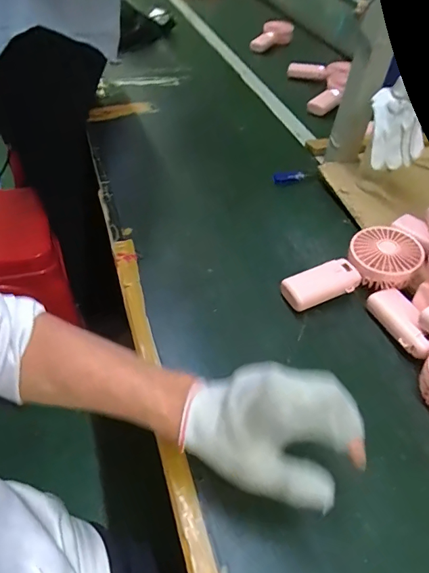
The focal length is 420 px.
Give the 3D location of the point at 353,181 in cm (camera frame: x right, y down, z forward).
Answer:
(22.6, -17.1, 68.5)

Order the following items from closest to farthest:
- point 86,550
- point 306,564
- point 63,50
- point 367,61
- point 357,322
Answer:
point 306,564 → point 86,550 → point 357,322 → point 367,61 → point 63,50

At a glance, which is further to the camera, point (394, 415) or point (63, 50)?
point (63, 50)

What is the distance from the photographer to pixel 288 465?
0.301 metres

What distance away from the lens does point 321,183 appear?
2.227 feet

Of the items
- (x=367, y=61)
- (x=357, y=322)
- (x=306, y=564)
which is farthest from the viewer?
(x=367, y=61)

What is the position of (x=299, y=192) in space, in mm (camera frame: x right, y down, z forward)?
(136, -151, 675)

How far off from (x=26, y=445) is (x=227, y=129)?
0.720m

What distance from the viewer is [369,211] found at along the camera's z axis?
0.633 m

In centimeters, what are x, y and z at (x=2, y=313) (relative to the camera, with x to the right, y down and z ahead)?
(-16.8, 2.1, 33.4)

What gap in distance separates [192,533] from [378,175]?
0.550 meters

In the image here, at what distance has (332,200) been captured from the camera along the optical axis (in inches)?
25.98

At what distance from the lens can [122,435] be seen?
690 mm

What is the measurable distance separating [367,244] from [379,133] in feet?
0.517

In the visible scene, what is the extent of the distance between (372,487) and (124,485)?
44.1 cm

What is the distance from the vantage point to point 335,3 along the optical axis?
161.9cm

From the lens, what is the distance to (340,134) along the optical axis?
2.233 feet

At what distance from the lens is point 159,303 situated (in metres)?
0.525

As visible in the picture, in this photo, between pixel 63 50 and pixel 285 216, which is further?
pixel 63 50

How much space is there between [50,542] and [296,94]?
105.8 cm

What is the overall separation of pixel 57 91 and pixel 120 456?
2.353ft

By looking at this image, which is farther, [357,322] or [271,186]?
[271,186]

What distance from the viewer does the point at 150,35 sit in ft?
3.407
